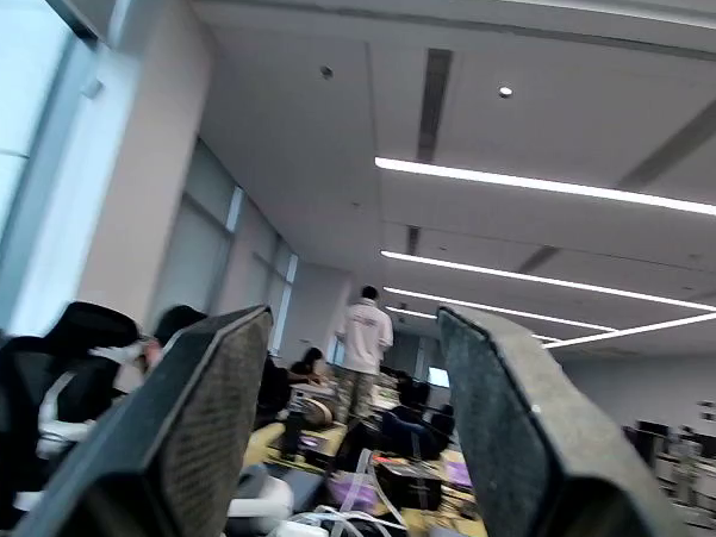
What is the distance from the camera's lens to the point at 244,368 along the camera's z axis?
81 millimetres

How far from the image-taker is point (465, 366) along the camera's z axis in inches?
3.09

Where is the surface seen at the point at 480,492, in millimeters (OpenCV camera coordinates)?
(25, 45, 70)

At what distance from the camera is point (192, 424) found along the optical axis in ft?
0.194

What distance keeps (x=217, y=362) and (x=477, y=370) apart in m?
0.051

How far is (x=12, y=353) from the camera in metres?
1.034

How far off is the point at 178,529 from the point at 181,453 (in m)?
0.012

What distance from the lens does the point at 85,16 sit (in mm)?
1520

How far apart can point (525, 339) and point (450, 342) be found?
0.066 ft

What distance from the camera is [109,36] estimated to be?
166.9 centimetres

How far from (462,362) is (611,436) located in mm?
31

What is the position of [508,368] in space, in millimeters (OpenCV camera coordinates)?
(26, 18, 63)

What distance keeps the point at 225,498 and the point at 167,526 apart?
20 mm

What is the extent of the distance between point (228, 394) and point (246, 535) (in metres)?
0.776

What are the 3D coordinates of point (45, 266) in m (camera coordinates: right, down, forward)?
(-1.242, -0.008, 1.428)

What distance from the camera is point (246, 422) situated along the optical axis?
0.082 meters

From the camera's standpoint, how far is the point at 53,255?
56.72 inches

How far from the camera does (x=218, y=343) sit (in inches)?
2.74
